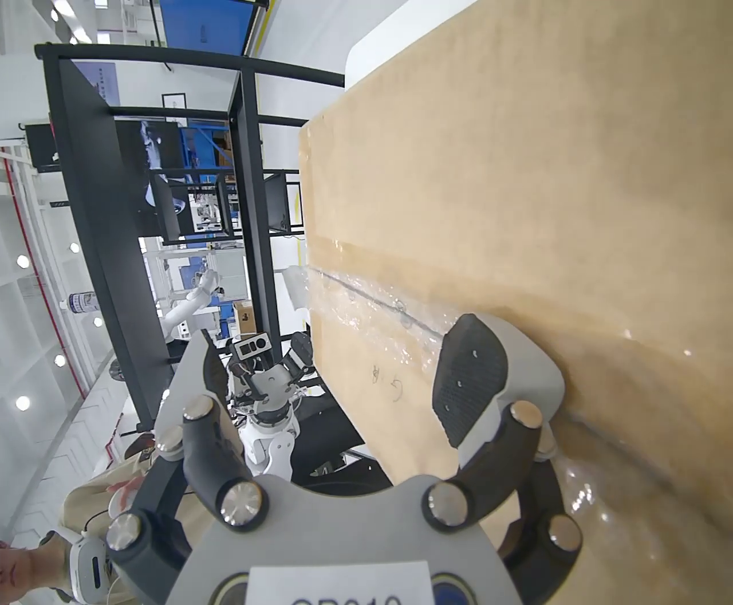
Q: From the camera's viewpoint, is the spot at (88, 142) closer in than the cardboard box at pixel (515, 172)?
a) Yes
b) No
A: b)
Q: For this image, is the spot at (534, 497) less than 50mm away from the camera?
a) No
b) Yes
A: a)
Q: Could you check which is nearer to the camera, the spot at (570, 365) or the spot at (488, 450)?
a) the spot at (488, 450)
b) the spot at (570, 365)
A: a)
